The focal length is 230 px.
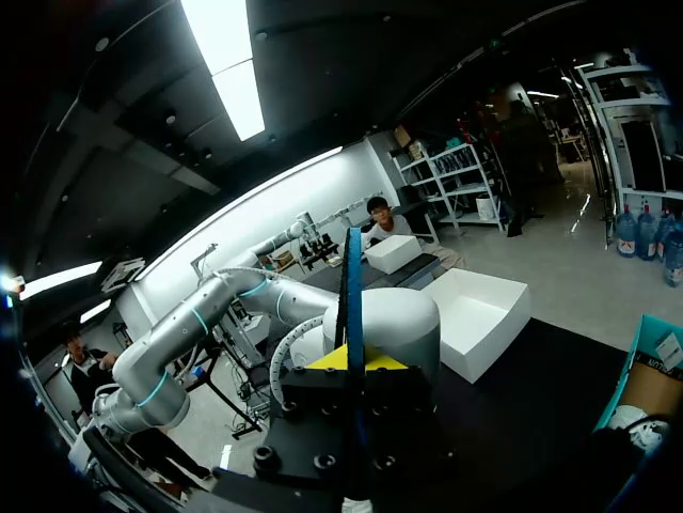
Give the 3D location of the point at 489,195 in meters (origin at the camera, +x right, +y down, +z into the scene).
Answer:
(1.980, -1.024, 2.850)

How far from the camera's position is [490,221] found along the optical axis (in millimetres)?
3090

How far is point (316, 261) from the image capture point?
3.78 meters

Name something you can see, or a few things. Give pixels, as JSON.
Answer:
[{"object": "insole", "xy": [352, 278]}]

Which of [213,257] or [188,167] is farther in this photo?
[213,257]

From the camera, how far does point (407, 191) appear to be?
434.6 cm

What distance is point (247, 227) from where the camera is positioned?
4257mm

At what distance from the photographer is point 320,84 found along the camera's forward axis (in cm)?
268.7

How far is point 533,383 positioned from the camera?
1.241 ft

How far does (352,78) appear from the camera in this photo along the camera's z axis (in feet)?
9.16

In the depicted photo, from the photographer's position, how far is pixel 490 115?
2.31m

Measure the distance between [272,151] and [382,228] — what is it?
11.737ft

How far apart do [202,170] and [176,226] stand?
1.81 meters

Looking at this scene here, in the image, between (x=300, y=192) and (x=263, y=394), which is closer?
(x=263, y=394)

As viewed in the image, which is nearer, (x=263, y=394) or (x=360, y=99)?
(x=263, y=394)

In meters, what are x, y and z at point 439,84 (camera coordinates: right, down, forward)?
(1.443, -3.151, 2.846)

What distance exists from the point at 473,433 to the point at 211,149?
4.43 m

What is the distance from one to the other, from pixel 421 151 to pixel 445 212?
58.43 inches
